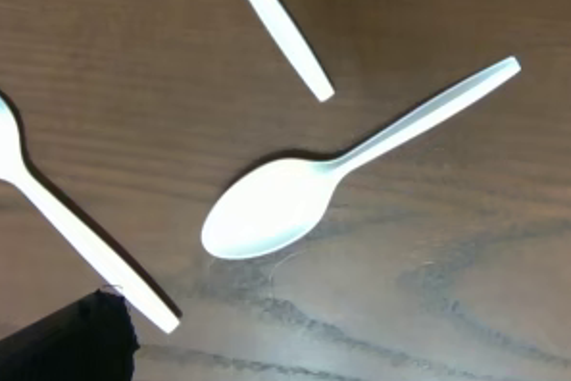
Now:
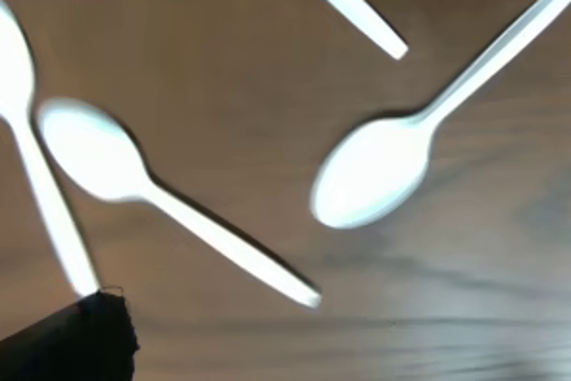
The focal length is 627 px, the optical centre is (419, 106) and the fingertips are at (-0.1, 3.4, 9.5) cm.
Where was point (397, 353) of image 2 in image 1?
out of view
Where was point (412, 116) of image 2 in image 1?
[324, 161]
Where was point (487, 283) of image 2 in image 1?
[356, 341]
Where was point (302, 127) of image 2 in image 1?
[208, 148]
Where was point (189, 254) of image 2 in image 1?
[46, 252]
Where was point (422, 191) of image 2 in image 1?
[314, 237]
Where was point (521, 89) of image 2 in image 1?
[435, 157]
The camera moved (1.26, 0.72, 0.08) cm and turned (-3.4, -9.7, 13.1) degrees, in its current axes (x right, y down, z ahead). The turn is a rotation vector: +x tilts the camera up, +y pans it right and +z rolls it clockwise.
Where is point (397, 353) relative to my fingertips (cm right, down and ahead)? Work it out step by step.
Match in image 1: out of view, so can't triangulate
Depth by eye ≈ 30.9 cm
Right of the camera = (x - centre x) · depth / focal length = (397 - 419) · 30.9 / 627 = -1.1 cm
Down from the camera = (y - centre y) · depth / focal length = (353 - 106) · 30.9 / 627 = 12.2 cm
From the fingertips = (right, down, depth) - fingertips = (-1.1, 12.2, 30.9) - (-0.1, 3.4, 9.5) = (-1.0, 8.8, 21.4) cm
Between the fingers? no
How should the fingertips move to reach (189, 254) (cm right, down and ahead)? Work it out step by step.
Match in image 1: (46, 252)
Lens distortion: small
Without the rotation = (46, 252) rotated by (3.4, 9.7, -13.1) degrees = (215, 266)
Disparity in x = 215 - 189 = 26 px
Pixels from centre = 215 - 419 = -204 px
Depth = (focal length · move right - pixels from centre · move ahead) / disparity = (627 · 1.26 - (-204) · 0.08) / 26 = (790.02 - (-16.32)) / 26 = 806.34 / 26 = 31.0 cm
Right of the camera = (x - centre x) · depth / focal length = (189 - 419) · 31.0 / 627 = -11.4 cm
Down from the camera = (y - centre y) · depth / focal length = (254 - 106) · 31.0 / 627 = 7.3 cm
From the fingertips = (right, down, depth) - fingertips = (-11.4, 7.3, 31.0) - (-0.1, 3.4, 9.5) = (-11.3, 3.9, 21.5) cm
Between the fingers? no
